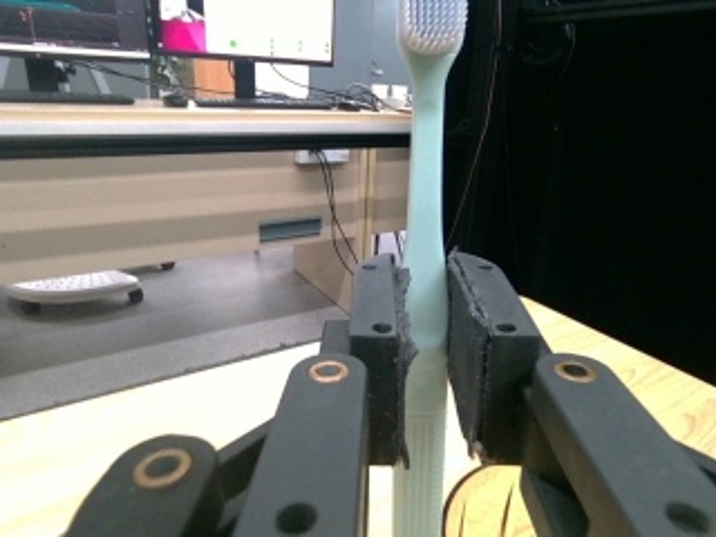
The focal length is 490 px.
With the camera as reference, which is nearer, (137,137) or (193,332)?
(137,137)

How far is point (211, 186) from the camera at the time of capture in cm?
143.8

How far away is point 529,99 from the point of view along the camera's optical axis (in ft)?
4.592

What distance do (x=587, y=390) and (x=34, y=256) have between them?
1.507m

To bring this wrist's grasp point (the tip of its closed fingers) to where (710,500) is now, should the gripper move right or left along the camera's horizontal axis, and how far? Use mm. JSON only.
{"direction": "right", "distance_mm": 23}

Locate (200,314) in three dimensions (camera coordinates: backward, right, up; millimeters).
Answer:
(-1878, -602, -175)

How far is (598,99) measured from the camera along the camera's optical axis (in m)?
1.266

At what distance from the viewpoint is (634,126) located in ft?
3.899

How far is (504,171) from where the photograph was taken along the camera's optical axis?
4.822ft

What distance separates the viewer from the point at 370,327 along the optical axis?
0.262ft

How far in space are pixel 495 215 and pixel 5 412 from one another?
1.493m

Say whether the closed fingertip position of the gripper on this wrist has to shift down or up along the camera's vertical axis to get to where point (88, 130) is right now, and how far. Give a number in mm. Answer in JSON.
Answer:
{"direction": "up", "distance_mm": 285}

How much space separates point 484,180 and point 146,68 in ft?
3.959

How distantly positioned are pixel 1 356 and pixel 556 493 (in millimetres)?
1901

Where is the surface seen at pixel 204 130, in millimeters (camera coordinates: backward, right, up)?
(-1086, -339, 305)

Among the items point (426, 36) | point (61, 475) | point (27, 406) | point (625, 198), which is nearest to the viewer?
point (426, 36)

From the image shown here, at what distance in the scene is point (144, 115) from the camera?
1.194 m

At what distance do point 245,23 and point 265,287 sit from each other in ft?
3.364

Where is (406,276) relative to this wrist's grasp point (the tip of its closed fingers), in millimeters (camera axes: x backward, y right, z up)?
(12, -3, 6)

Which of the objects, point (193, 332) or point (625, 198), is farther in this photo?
point (193, 332)

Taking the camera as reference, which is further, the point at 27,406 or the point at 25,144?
the point at 27,406

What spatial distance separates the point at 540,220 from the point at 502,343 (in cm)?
153.9

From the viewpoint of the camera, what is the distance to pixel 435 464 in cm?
11.4

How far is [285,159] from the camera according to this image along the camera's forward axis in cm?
151.3

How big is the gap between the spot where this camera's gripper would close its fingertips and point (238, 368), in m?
0.337

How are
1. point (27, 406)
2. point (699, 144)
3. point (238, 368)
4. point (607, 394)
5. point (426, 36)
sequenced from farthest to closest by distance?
1. point (27, 406)
2. point (699, 144)
3. point (238, 368)
4. point (426, 36)
5. point (607, 394)

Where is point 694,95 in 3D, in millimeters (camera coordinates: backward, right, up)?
(-1053, 753, 388)
